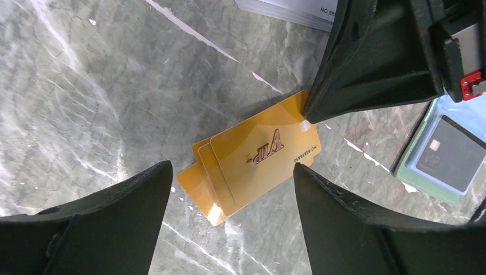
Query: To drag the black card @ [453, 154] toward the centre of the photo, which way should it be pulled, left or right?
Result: left
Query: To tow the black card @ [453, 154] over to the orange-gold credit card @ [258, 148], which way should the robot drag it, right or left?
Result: left
